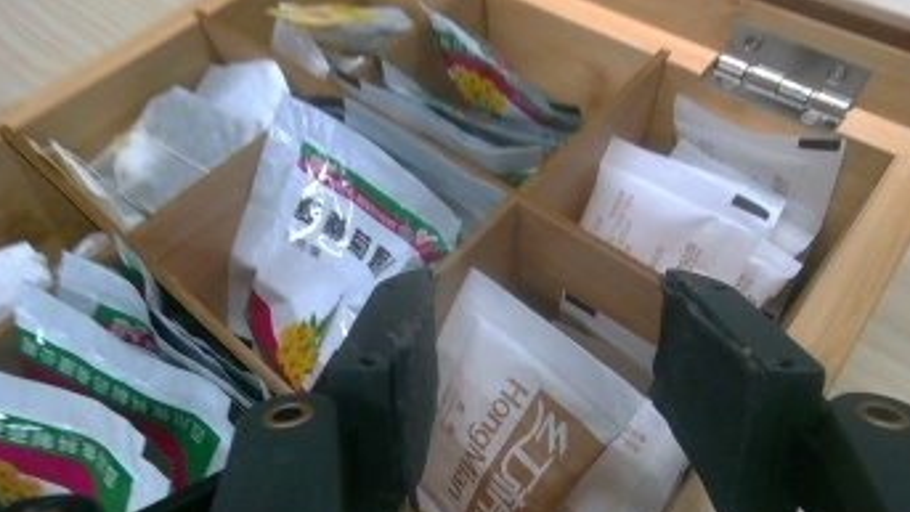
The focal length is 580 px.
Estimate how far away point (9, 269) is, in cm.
14.3
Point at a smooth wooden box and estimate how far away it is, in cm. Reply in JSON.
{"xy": [611, 54], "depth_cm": 17.9}
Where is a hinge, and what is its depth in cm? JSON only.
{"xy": [802, 80], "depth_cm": 15.9}
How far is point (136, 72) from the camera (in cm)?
18.7
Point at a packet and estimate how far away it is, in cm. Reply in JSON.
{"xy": [30, 439], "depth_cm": 12.1}
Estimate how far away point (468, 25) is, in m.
0.199
